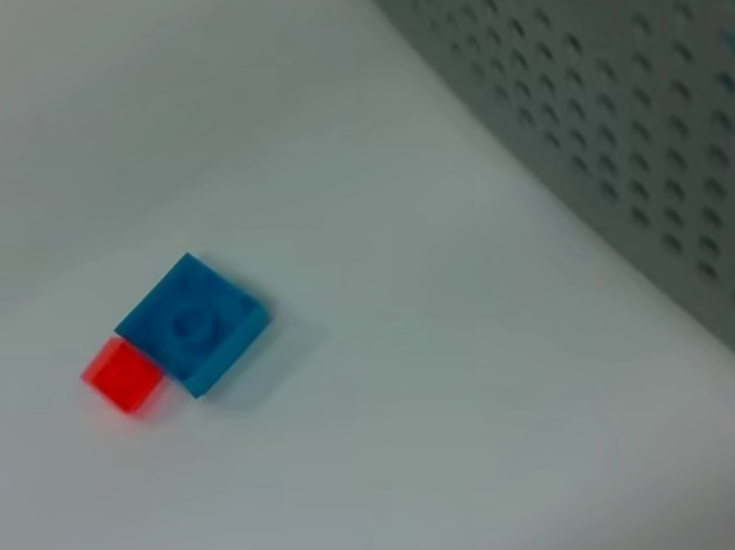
gripper aperture needed for the flat blue block seen at column 193, row 323? Reply in plain English.
Width-wise, the flat blue block seen at column 193, row 323 comes in at 34 mm.
how far away is the flat blue block seen at column 193, row 323 from the grey-green storage bin seen at column 686, row 115
Reply in plain English.
Measured in 3D, the distance from the grey-green storage bin to the flat blue block seen at column 193, row 323 is 151 mm.
how wide would u say the smaller red block seen at column 125, row 373 is
Reply in plain English.
The span of the smaller red block seen at column 125, row 373 from edge to edge is 19 mm.
Is it the smaller red block seen at column 125, row 373 or the grey-green storage bin that's farther from the camera? Reply in plain English.
Between the smaller red block seen at column 125, row 373 and the grey-green storage bin, the object deeper in the scene is the smaller red block.
